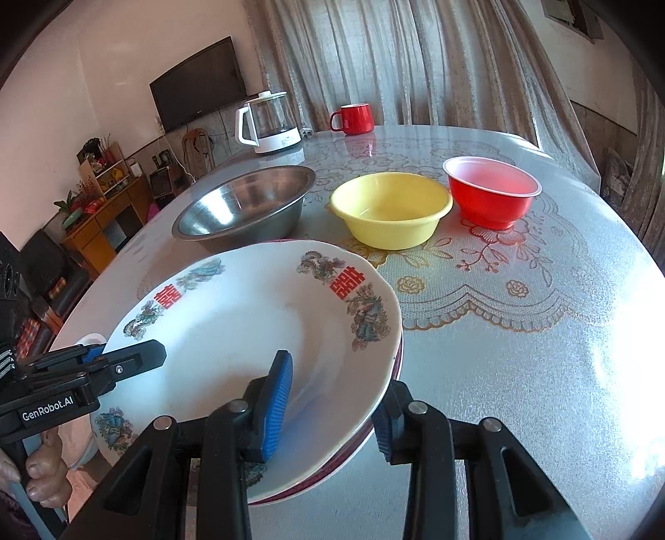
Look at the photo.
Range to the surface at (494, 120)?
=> Approximately 1064 mm.
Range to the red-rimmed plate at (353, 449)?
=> Approximately 90 mm.
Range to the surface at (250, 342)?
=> Approximately 168 mm.
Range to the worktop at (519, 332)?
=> Approximately 141 mm.
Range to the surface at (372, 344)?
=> Approximately 118 mm.
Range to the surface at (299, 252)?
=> Approximately 182 mm.
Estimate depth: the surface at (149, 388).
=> Approximately 134 mm.
